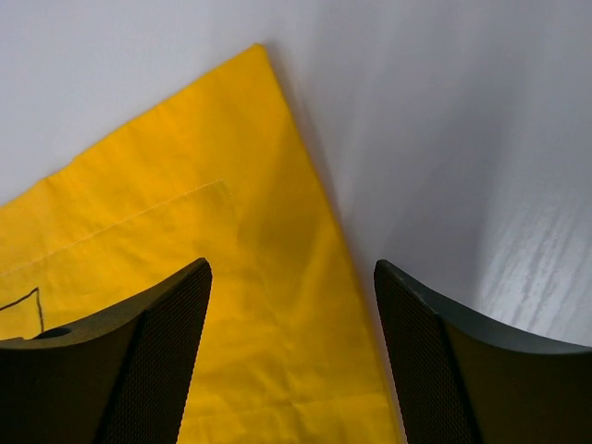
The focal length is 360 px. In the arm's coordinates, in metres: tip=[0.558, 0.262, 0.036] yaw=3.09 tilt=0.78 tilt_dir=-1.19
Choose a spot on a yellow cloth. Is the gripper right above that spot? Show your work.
Yellow cloth: pixel (206, 176)
Spot straight below the gripper: (299, 259)
Offset right in the image ~ -0.046 m
Offset up in the image ~ 0.036 m
Image right, in the arm's axes = (cos(yaw), sin(yaw)) = (cos(3.09), sin(3.09)) = (-0.999, 0.052)
Image up, in the arm's axes = (-sin(yaw), cos(yaw)) = (-0.052, -0.999)
Move = offset right * image right + offset up * image up = -0.046 * (-0.999, 0.052) + 0.036 * (-0.052, -0.999) = (0.044, -0.038) m
Target = tip + move = (0.558, 0.262) + (0.044, -0.038) = (0.602, 0.224) m
Length of the move = sqrt(0.044**2 + (-0.038)**2) = 0.058 m
Lined up (within 0.02 m)? 0.058 >= 0.02, so no
